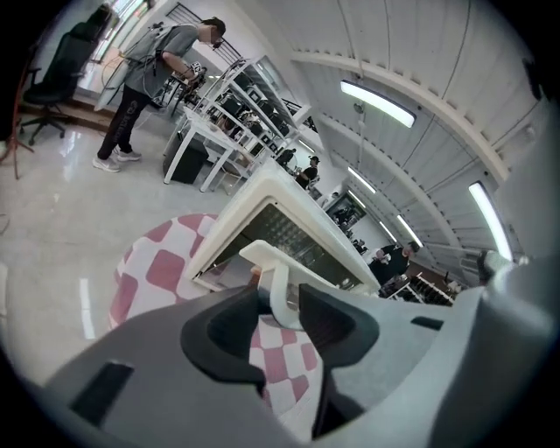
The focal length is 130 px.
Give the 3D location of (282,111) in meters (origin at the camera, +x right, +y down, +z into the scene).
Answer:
(0.071, -2.351, 2.322)

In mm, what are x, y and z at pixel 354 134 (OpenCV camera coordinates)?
(1956, -2262, 2755)

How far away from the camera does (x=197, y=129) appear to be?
101.1 cm

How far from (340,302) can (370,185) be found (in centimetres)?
476.0

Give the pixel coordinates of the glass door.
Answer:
[289, 234]

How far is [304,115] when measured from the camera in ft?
9.50

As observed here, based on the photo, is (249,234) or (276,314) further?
(249,234)

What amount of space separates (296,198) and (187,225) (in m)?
0.32

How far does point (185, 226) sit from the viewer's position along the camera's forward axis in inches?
12.27

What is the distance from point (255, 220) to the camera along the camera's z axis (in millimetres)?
165

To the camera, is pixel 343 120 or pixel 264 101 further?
pixel 343 120

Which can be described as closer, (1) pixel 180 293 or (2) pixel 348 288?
(1) pixel 180 293

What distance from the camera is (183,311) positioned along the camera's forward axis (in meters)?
0.05

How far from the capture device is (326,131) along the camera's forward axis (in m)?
3.75

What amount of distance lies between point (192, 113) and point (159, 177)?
34.47 inches

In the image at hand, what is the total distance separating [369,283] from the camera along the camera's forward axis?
27.9cm

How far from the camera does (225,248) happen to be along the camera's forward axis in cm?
18.4

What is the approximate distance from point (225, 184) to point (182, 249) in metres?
2.28
